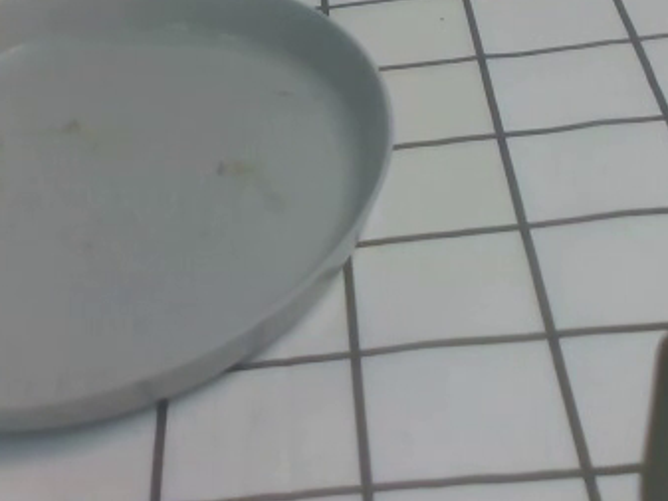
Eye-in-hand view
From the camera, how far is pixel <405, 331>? about 30.6 centimeters
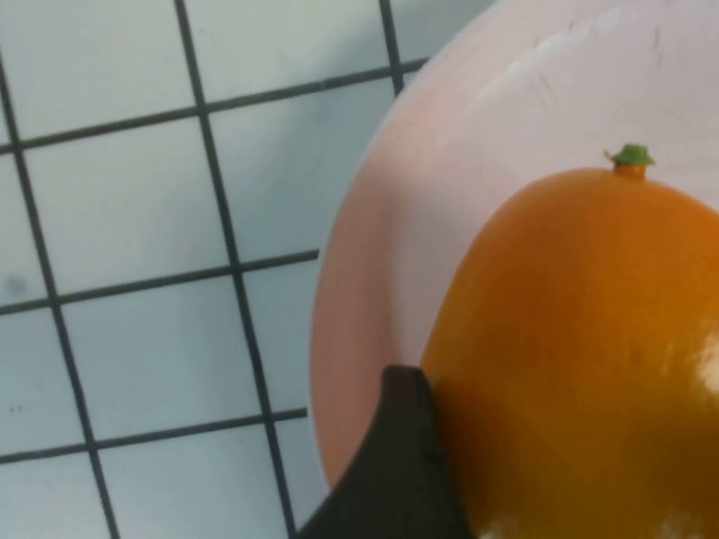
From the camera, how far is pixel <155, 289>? about 17.6 centimeters
